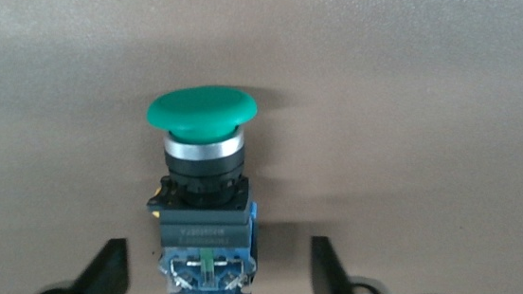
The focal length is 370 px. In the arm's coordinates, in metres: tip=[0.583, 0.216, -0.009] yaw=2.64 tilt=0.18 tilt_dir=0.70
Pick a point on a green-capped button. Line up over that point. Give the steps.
Green-capped button: pixel (199, 114)
Spot straight below the gripper: (220, 250)
Error right in the picture: about -0.002 m
Error up in the picture: about 0.070 m
Picture right, in the arm's axes = (cos(yaw), sin(yaw)) = (cos(2.64), sin(2.64)) = (-0.877, 0.481)
Picture up, in the arm's axes = (-sin(yaw), cos(yaw)) = (-0.481, -0.877)
Move = error right * picture right + error up * picture up = -0.002 * (-0.877, 0.481) + 0.070 * (-0.481, -0.877) = (-0.032, -0.062) m
New position = tip + move = (0.583, 0.216) + (-0.032, -0.062) = (0.551, 0.154) m
Length of the move = sqrt((-0.032)^2 + (-0.062)^2) = 0.070 m
Lined up before moving (within 0.02 m)? 0.070 >= 0.02, so no
